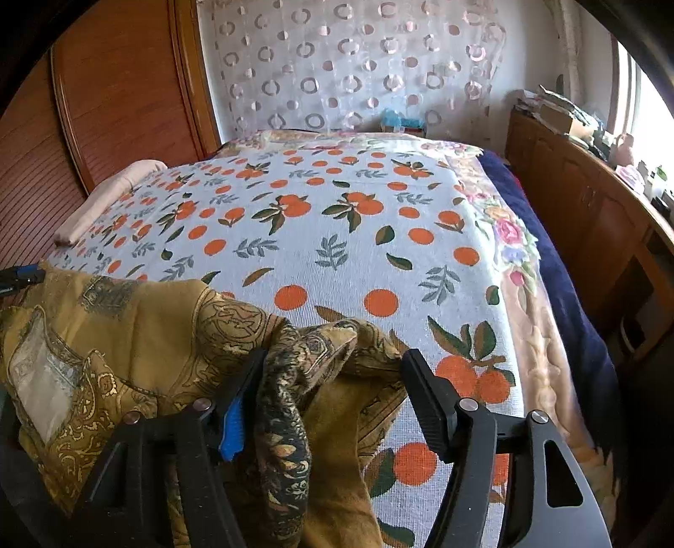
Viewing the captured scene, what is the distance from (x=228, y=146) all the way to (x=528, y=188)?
70.38 inches

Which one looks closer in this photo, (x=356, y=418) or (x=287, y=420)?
(x=287, y=420)

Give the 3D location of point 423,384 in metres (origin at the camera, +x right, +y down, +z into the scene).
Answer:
(0.031, 0.033, 0.083)

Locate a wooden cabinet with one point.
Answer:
(589, 210)

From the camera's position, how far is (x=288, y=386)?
8.3 centimetres

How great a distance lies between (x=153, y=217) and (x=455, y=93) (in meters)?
2.012

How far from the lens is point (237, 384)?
0.081m

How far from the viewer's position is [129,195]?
0.304 m

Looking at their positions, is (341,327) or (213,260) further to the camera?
(213,260)

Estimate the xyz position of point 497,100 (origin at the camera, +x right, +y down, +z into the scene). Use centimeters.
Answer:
(119.1, -137.8, 127.1)

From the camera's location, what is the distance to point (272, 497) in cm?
6.2

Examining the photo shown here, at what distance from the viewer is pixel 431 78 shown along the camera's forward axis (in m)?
1.303

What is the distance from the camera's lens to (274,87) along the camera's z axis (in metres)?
1.523

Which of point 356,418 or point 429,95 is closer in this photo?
point 356,418

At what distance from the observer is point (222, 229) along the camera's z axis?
0.652 feet

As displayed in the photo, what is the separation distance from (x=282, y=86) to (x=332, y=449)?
2.163 m

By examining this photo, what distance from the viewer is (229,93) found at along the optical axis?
5.148 feet

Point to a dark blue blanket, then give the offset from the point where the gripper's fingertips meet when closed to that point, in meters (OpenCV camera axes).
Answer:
[547,261], offset (0.505, -0.104, 0.344)

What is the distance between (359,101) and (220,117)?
1169 mm
